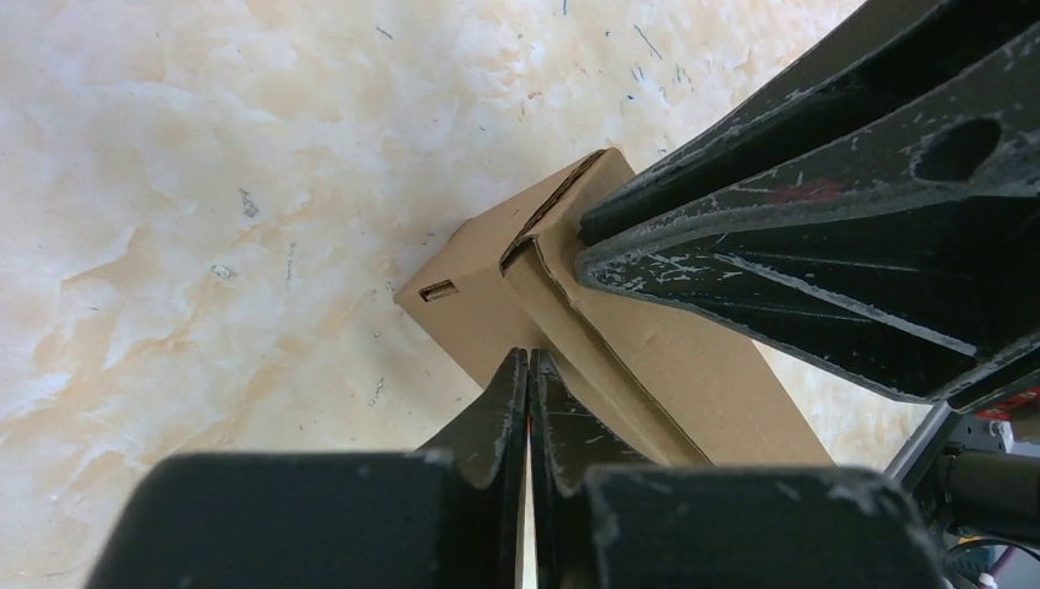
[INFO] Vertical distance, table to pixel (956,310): 17 centimetres
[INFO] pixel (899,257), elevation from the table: 16 centimetres
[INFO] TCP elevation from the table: 8 centimetres
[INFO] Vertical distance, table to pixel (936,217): 17 centimetres
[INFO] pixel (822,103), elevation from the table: 16 centimetres
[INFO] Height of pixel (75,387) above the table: 0 centimetres
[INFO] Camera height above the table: 21 centimetres
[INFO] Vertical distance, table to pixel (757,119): 15 centimetres
